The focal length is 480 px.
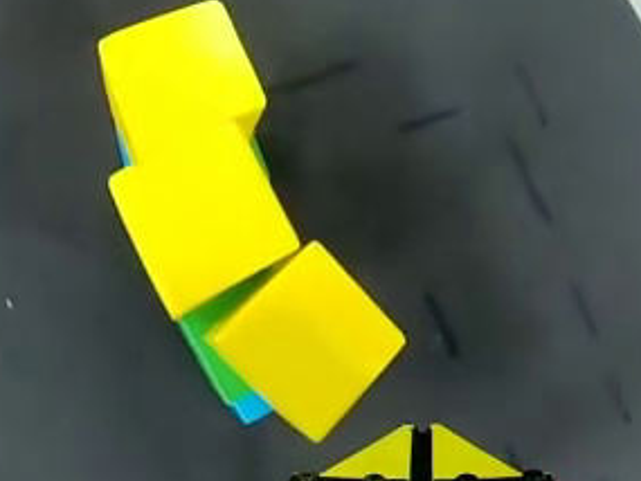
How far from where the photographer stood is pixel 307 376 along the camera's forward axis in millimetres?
92

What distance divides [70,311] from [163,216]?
3.90 inches

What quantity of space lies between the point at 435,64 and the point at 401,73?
0.070 feet

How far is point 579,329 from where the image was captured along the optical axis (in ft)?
0.743

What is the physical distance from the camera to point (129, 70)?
9.1 centimetres

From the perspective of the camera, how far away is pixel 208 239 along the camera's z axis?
9.1 centimetres

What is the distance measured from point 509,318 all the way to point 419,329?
0.165 feet

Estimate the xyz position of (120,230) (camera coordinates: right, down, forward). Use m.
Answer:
(-0.077, -0.004, 0.169)

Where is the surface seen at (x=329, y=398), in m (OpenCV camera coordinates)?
(0.001, 0.032, 0.093)

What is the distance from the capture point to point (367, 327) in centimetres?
9.8

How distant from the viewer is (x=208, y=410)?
0.168m

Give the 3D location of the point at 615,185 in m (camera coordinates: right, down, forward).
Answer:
(0.180, -0.037, 0.253)

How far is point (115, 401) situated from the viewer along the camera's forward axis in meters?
0.158

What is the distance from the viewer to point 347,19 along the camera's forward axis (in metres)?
0.212

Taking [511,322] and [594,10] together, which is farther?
[594,10]

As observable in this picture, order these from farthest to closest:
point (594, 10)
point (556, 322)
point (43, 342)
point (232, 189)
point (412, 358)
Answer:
1. point (594, 10)
2. point (556, 322)
3. point (412, 358)
4. point (43, 342)
5. point (232, 189)

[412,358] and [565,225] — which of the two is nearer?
[412,358]

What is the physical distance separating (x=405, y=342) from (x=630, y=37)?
0.994 ft

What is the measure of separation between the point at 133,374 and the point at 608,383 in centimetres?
24.5

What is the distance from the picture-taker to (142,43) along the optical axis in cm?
9.2

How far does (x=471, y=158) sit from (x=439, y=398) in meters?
0.115

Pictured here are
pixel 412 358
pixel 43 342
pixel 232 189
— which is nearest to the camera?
pixel 232 189

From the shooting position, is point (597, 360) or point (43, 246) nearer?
point (43, 246)
